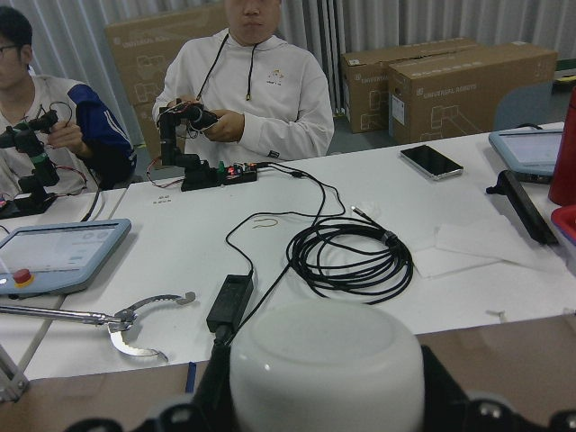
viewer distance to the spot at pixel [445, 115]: 2.5 m
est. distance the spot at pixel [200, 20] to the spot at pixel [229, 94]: 1.5 m
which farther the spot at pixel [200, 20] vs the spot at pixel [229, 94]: The spot at pixel [200, 20]
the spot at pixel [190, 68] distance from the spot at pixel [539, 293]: 1.1 m
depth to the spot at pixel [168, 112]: 1.1 m
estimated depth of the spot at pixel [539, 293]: 0.6 m
